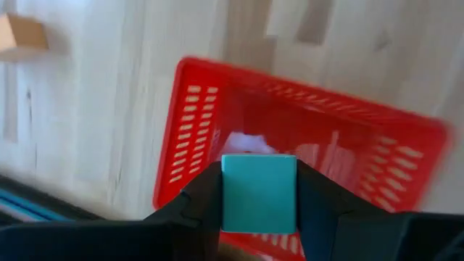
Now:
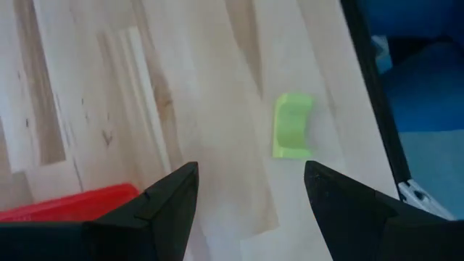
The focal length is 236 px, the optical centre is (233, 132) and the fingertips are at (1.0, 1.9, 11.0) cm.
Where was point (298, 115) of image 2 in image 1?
out of view
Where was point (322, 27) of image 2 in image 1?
out of view
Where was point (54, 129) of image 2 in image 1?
[324, 7]
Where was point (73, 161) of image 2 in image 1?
[327, 50]
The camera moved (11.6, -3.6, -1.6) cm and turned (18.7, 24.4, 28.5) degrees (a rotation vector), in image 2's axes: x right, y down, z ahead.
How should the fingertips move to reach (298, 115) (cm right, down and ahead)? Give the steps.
Match in image 1: out of view, so can't triangulate
Depth ≈ 23.7 cm
Right of the camera = (x - centre x) * depth / focal length = (298 - 233) * 23.7 / 236 = 6.5 cm
Down from the camera = (y - centre y) * depth / focal length = (115 - 132) * 23.7 / 236 = -1.7 cm
From the fingertips = (right, down, depth) - fingertips = (6.5, -1.7, 23.7) - (1.0, 1.9, 11.0) = (5.5, -3.6, 12.7) cm
If I closed now, would that point be between the fingertips? no
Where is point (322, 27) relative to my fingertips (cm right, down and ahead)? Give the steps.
Match in image 1: out of view, so can't triangulate
Depth ≈ 26.5 cm
Right of the camera ≈ 10.1 cm
Down from the camera ≈ -11.9 cm
From the fingertips = (right, down, depth) - fingertips = (10.1, -11.9, 26.5) - (1.0, 1.9, 11.0) = (9.1, -13.8, 15.5) cm
If I closed now, would that point be between the fingertips? no
